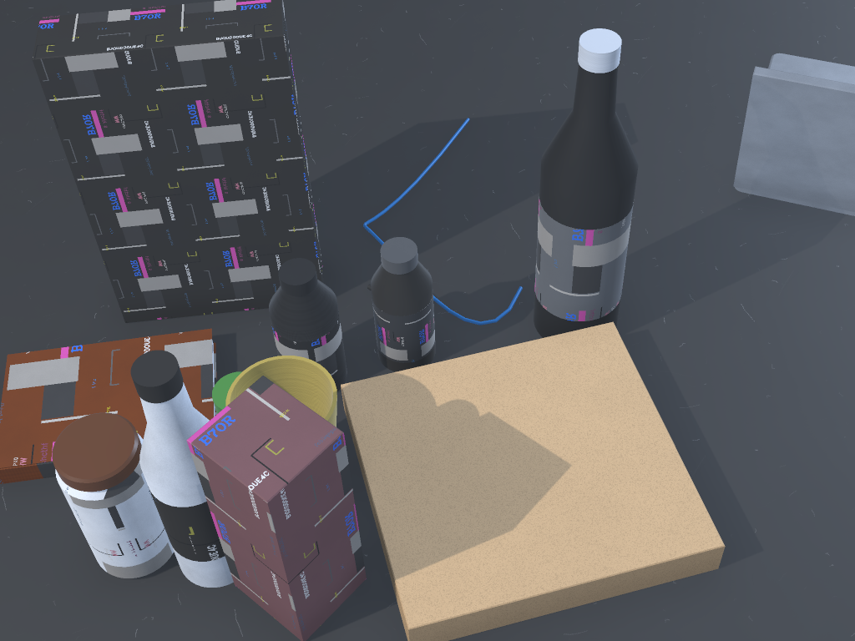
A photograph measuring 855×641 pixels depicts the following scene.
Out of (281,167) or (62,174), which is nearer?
(281,167)

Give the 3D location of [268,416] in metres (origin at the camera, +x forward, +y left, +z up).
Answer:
(0.756, 0.103, -0.062)

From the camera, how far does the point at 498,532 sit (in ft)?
2.867

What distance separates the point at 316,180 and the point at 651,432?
0.457 metres

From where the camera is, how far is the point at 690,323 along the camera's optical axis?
1.048m

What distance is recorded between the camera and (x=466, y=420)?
3.093 feet

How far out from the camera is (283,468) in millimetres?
729

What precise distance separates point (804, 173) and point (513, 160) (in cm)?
28.9

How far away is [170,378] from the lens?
2.397 ft

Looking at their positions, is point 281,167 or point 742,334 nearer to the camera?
point 281,167

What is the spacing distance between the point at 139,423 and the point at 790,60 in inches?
31.40

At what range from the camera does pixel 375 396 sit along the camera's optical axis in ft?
3.158

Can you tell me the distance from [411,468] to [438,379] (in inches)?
3.59

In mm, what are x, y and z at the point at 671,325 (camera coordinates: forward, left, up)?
(1047, -219, -5)

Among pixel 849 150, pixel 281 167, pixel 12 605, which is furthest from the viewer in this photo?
pixel 849 150

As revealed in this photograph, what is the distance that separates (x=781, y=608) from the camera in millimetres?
863

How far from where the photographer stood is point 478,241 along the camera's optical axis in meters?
1.126
